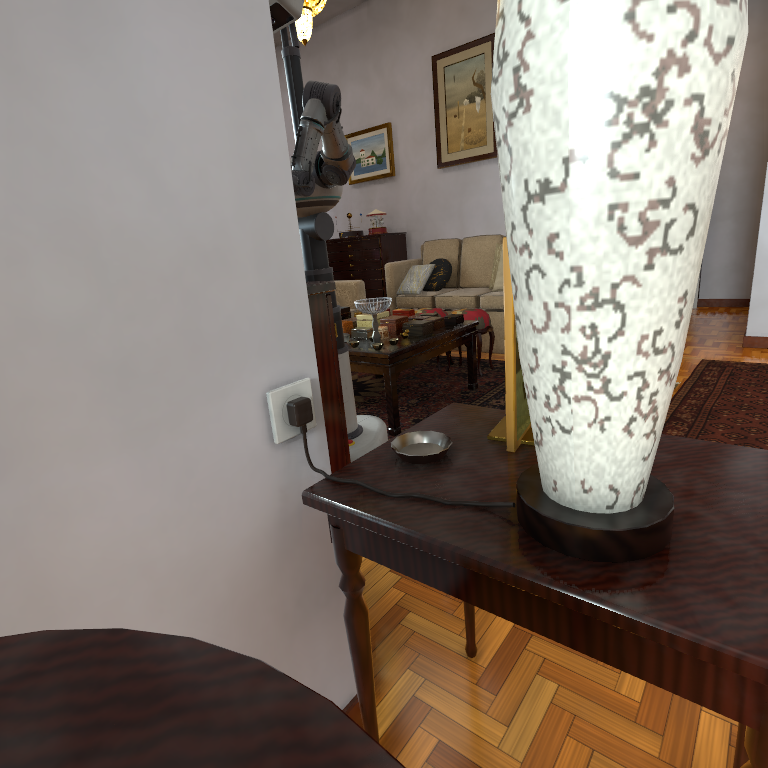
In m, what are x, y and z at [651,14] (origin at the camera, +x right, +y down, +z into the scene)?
(0.191, -0.264, 0.341)

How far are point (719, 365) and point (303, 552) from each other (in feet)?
10.824

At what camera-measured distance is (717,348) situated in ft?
11.559

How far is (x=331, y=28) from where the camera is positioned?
4.928 m

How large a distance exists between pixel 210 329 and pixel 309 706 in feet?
1.702

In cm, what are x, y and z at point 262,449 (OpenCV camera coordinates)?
(-18.2, 9.8, 71.5)

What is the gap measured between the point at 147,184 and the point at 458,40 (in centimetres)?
465.9

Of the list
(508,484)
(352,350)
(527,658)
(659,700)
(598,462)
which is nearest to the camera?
(598,462)

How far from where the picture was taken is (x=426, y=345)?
101.15 inches

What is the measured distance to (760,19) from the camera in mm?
4305

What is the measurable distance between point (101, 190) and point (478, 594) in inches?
24.46

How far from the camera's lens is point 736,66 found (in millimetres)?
376

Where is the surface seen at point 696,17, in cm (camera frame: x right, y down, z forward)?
(22.4, -26.3, 34.1)

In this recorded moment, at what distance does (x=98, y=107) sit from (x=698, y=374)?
3.359 metres

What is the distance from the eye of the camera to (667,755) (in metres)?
0.886

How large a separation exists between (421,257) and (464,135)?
3.793 ft

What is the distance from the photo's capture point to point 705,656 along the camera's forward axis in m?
0.396

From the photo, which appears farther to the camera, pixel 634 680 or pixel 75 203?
pixel 634 680

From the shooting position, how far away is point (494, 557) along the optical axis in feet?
1.698

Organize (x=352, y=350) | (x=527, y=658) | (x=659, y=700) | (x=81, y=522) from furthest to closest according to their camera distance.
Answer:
(x=352, y=350) → (x=527, y=658) → (x=659, y=700) → (x=81, y=522)

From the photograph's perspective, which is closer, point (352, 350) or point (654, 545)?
point (654, 545)

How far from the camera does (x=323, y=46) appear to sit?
16.562ft

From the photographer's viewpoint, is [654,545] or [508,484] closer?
[654,545]
